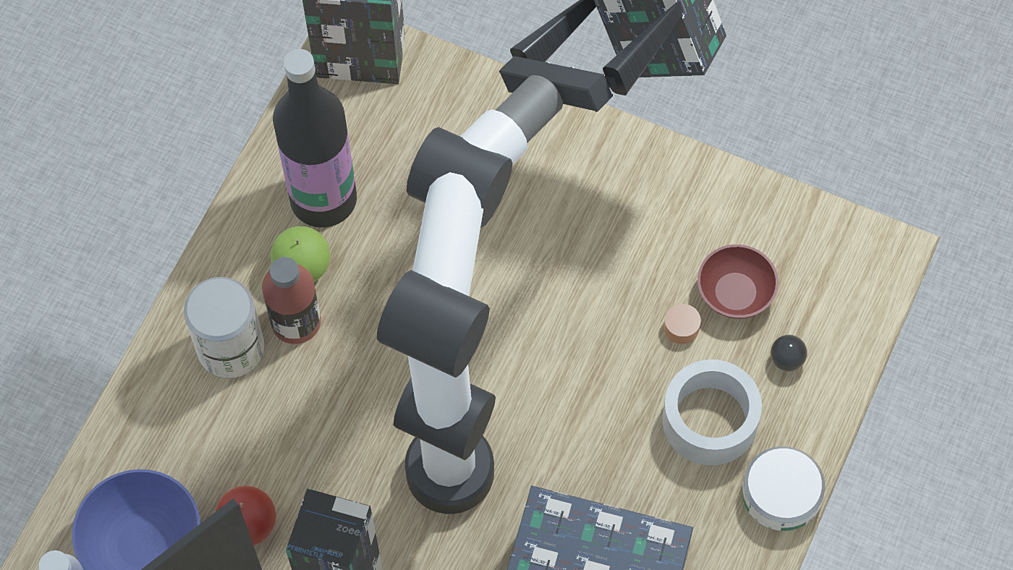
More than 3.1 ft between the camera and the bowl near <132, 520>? Yes.
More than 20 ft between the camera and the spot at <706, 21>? No.
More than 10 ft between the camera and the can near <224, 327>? No.
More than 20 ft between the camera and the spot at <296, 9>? No.
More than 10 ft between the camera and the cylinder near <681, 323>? No.
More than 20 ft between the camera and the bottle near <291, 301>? No.
